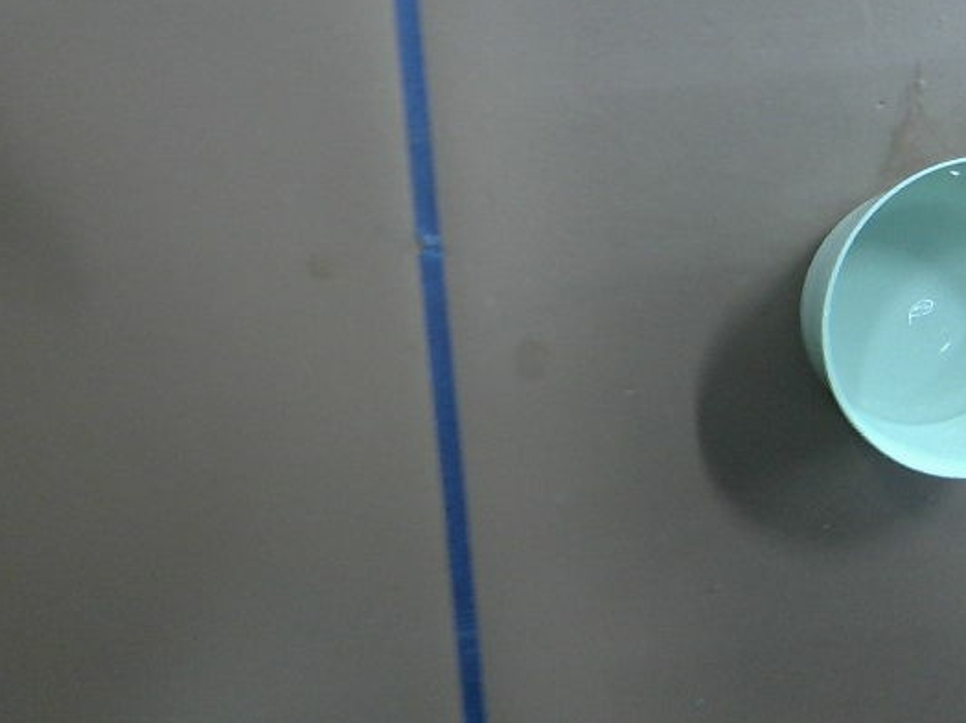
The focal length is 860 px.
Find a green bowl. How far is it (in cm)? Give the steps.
Pixel: (937, 315)
Edges: (928, 168), (928, 473)
Size in the image = 473 - 168 = 305 px
True size ≈ 12.0 cm
Depth = focal length * true size / size in the image = 860 * 12.0 / 305 = 33.8 cm
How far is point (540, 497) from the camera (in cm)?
35.3
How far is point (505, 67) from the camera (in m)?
0.336
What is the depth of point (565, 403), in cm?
35.0
